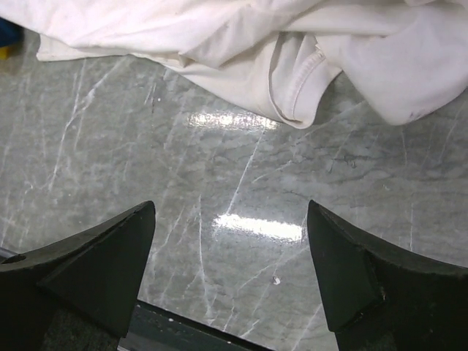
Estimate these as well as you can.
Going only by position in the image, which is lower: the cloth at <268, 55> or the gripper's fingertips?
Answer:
The gripper's fingertips.
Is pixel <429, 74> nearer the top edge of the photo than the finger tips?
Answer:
Yes.
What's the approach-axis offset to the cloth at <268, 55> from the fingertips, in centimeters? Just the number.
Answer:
17.7
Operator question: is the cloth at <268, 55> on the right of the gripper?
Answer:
Yes.
